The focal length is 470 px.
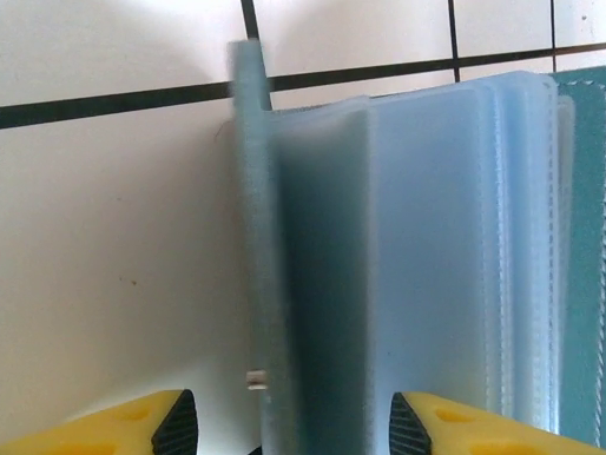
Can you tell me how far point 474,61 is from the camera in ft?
0.654

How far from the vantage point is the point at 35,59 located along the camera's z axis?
0.292ft

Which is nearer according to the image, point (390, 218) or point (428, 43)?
point (390, 218)

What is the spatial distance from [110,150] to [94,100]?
0.034 ft

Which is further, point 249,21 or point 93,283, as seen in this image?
point 249,21

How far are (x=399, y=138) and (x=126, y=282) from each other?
6.8 centimetres

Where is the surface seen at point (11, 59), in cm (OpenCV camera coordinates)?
(-5.5, -3.2, 8.6)

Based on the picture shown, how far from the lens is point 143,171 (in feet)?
0.343

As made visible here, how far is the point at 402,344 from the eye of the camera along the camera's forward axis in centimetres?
11.1

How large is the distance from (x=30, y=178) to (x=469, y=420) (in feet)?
0.302

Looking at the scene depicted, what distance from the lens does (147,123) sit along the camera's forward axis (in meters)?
0.105

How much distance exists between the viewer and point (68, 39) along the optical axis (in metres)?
0.093

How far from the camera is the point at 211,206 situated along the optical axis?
11.7 cm

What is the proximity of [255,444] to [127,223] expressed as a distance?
7.3cm

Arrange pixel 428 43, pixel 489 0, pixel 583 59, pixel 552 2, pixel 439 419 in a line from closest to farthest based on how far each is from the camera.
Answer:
pixel 439 419, pixel 428 43, pixel 489 0, pixel 552 2, pixel 583 59

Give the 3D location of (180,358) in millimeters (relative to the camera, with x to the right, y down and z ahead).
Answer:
(-30, 33, 113)

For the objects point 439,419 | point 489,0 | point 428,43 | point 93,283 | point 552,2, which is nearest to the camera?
point 439,419

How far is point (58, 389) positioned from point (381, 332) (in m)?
0.073

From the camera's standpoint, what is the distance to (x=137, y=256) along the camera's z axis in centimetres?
10.5

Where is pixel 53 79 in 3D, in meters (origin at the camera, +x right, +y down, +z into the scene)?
(-0.050, -0.029, 0.091)

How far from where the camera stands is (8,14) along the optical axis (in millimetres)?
86

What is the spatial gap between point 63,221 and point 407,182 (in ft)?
0.240

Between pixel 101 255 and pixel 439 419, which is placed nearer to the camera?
pixel 439 419
